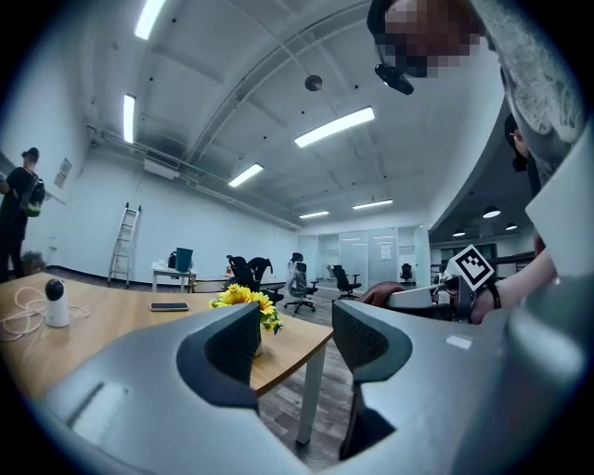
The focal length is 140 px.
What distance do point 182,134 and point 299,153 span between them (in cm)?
269.0

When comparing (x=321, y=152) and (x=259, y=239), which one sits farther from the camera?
(x=259, y=239)

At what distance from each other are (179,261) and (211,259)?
2.414m

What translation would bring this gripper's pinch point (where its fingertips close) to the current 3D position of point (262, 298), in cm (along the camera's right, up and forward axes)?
(-9.5, -11.3, 23.3)

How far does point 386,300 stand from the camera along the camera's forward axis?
20.1cm

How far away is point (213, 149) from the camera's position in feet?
9.392

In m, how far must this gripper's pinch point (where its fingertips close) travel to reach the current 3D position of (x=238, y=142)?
3.627

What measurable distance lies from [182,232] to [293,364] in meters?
3.998

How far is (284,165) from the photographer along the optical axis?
357.4 cm

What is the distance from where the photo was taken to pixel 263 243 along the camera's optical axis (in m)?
5.035

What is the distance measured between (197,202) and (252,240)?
2135mm

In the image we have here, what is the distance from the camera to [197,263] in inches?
127.15

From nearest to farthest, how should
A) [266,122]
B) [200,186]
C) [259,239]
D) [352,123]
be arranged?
[352,123], [266,122], [200,186], [259,239]

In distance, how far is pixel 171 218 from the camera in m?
2.804

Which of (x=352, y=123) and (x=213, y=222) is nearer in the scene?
(x=352, y=123)

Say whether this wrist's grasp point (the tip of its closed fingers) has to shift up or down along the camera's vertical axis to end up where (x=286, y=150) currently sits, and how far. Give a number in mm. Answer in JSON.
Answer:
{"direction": "up", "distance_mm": 2049}

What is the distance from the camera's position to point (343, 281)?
11.516 feet

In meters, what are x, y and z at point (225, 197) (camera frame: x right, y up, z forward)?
(-2.013, 1.075, 3.687)

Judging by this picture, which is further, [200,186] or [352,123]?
[200,186]

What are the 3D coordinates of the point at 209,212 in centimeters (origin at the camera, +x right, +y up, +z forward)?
(-246.5, 62.3, 361.5)

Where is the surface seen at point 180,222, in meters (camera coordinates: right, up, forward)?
(-2.938, 0.319, 2.986)

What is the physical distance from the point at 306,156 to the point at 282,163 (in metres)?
0.693

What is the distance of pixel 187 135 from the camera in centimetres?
216.7

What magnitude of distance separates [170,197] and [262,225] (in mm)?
3066

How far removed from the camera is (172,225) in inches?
110.92

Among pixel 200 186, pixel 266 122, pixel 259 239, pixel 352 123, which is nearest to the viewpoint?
pixel 352 123

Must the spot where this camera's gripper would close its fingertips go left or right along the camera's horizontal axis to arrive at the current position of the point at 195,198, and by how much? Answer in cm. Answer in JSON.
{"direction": "left", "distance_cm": 276.5}
